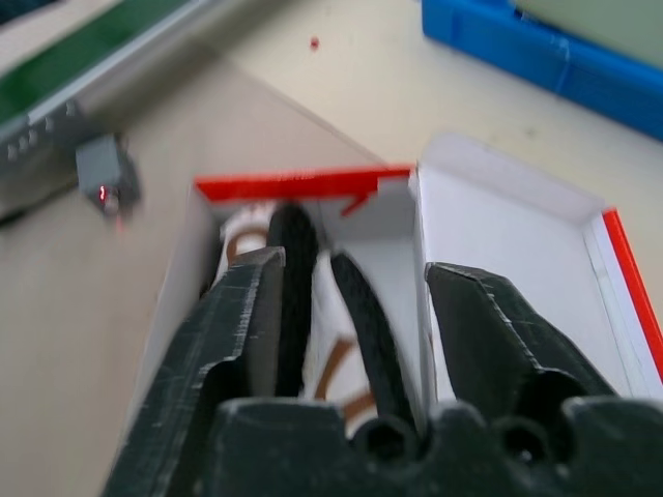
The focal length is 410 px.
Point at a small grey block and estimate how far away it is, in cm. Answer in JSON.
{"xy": [105, 171], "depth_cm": 34.8}
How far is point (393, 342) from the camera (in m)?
0.209
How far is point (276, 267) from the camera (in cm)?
8.8
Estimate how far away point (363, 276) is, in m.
0.224
